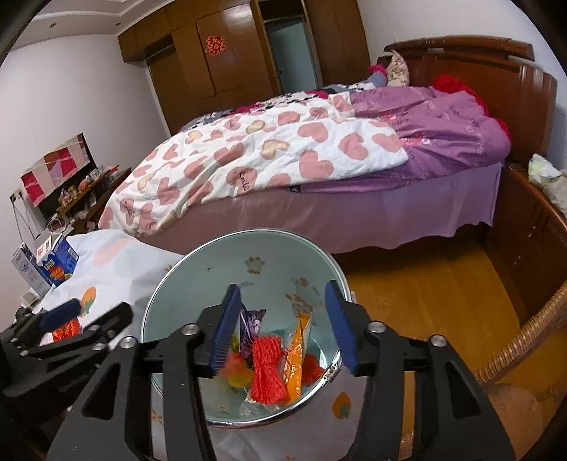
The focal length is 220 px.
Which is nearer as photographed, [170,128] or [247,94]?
[247,94]

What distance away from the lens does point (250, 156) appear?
713mm

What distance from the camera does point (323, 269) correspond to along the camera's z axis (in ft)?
0.710

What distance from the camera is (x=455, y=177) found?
567mm

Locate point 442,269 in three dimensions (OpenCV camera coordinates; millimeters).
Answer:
(719, 164, 769)

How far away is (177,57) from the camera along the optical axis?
251.2cm

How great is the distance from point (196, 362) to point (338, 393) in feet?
1.063

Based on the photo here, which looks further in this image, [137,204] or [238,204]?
[137,204]

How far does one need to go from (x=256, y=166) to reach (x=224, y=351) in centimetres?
67.0

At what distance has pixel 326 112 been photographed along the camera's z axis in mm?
946

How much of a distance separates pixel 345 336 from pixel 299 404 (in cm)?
7.3

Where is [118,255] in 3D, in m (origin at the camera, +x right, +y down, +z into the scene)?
(-0.252, 0.036, 0.272)

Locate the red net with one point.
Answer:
[268,369]

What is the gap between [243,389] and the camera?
0.886ft

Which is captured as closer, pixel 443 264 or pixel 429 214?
pixel 429 214

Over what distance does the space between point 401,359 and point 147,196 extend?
0.933 metres

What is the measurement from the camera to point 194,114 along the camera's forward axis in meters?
3.176

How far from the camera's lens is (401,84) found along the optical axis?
1.177 metres
